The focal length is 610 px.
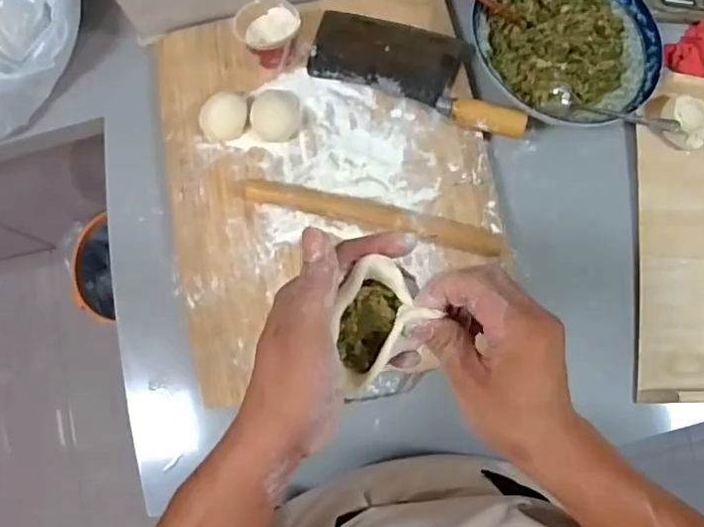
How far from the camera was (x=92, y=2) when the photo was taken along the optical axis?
2.373 feet

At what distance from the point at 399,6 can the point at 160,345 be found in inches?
19.21

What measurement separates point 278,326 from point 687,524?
0.300 metres

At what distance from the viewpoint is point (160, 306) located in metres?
0.681

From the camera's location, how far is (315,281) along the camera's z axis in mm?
332

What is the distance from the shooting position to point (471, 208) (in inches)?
25.69

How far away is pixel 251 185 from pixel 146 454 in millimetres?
326

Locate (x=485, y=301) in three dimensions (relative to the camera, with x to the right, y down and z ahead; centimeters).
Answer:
(7.6, 2.2, 34.4)

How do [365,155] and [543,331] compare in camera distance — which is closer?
[543,331]

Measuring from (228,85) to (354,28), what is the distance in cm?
16.2

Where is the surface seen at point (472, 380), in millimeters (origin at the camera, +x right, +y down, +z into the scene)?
(70, 69, 349)

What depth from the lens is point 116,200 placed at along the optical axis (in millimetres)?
695

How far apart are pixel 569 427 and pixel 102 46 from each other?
0.711 metres

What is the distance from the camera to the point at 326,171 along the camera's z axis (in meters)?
0.673

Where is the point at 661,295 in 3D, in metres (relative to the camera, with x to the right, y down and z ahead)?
(0.360, 0.037, 0.648)

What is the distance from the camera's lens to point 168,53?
701mm

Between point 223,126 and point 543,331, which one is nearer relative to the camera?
point 543,331

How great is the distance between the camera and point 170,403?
66.3 cm

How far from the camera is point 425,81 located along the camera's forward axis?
0.670 metres

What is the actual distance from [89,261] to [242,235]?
656mm

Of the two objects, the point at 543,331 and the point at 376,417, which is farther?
the point at 376,417
